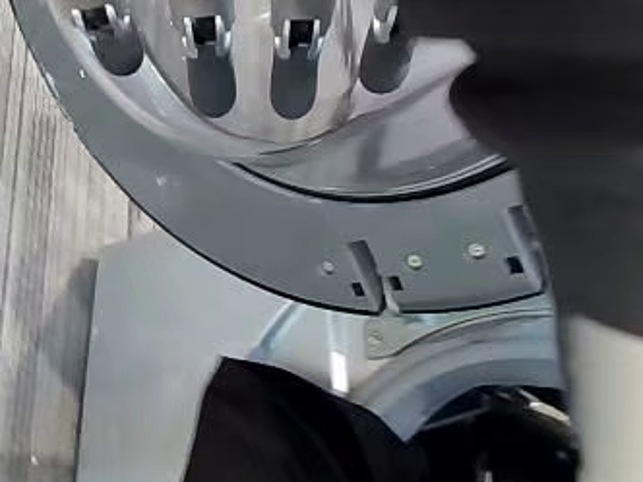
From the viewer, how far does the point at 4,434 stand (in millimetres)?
584

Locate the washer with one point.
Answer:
[262, 157]

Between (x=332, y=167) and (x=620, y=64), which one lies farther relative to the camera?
(x=332, y=167)

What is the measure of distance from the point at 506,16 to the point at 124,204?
0.787m

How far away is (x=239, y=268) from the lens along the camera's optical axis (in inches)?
16.49

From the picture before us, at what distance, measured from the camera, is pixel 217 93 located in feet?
0.582

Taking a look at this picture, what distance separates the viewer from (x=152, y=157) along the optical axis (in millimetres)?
435

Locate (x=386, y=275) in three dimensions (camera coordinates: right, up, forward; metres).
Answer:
(0.037, -0.020, 0.367)

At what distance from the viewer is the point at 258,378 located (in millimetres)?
429

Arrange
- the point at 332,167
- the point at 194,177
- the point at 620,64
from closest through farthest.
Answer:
the point at 620,64 < the point at 332,167 < the point at 194,177

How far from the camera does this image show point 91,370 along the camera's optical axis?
0.674m

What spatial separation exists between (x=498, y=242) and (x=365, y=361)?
0.125m

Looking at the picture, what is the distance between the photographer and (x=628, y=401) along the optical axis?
0.276 feet

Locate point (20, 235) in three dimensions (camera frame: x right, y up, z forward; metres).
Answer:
(-0.338, 0.006, 0.651)

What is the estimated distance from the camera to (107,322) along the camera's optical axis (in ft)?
2.231

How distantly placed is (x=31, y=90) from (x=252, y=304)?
16.89 inches

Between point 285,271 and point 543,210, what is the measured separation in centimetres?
32.8

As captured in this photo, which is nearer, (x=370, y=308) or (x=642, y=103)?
(x=642, y=103)
